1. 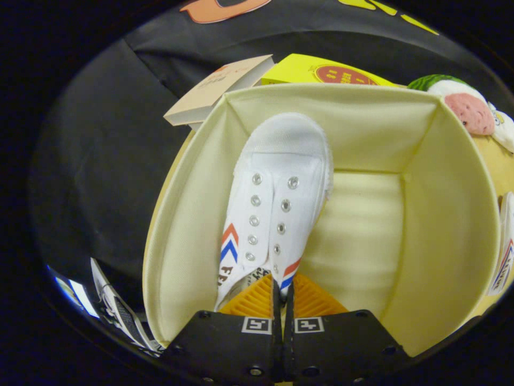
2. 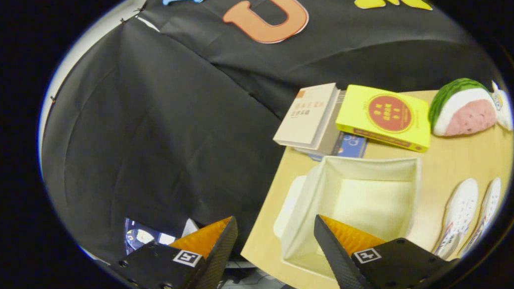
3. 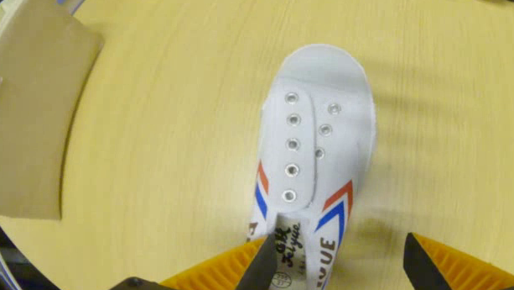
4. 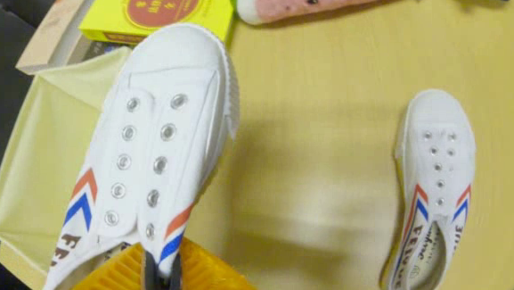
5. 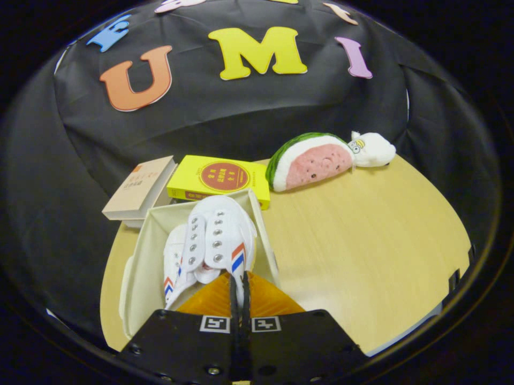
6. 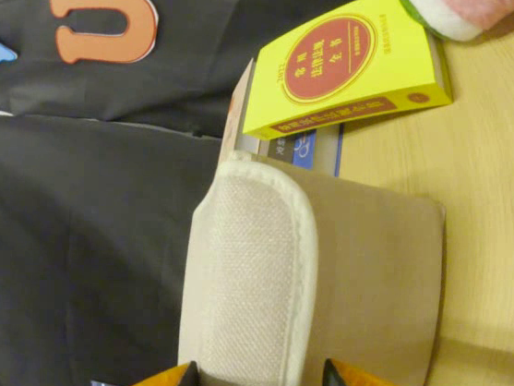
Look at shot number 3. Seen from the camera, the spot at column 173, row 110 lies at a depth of twenty-five centimetres.
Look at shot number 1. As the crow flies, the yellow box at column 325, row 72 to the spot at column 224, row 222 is thirty-three centimetres.
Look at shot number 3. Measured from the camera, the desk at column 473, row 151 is seventeen centimetres away.
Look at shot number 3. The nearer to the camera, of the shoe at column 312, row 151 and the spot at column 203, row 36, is the shoe at column 312, row 151.
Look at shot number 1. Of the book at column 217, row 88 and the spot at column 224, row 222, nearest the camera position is the spot at column 224, row 222.
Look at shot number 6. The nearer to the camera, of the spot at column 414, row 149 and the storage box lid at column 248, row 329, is the storage box lid at column 248, row 329.
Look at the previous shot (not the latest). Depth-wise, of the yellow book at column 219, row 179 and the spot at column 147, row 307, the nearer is the spot at column 147, row 307.
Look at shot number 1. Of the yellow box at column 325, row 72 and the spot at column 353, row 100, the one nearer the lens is the spot at column 353, row 100.
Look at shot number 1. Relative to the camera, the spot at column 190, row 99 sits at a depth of twenty-nine centimetres.
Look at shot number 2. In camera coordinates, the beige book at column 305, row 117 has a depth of forty-nine centimetres.
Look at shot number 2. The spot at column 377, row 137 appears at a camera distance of thirty-three centimetres.
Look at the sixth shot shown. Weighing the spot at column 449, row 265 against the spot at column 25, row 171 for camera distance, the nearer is the spot at column 449, row 265.
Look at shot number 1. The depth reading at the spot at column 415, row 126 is eight centimetres.
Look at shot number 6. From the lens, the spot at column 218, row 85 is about seventy-four centimetres away.
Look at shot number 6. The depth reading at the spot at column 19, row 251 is eighty-two centimetres.
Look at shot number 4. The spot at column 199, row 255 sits twelve centimetres from the camera.
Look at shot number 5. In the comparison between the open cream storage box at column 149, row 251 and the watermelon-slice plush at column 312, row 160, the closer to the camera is the open cream storage box.
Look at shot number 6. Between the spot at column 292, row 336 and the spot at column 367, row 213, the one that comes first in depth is the spot at column 292, row 336.
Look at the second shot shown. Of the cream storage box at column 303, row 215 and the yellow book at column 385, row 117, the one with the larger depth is the yellow book.
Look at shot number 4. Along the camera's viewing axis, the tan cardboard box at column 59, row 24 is forty-three centimetres out.
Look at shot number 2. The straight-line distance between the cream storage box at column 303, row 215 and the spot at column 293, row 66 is sixty-five centimetres.
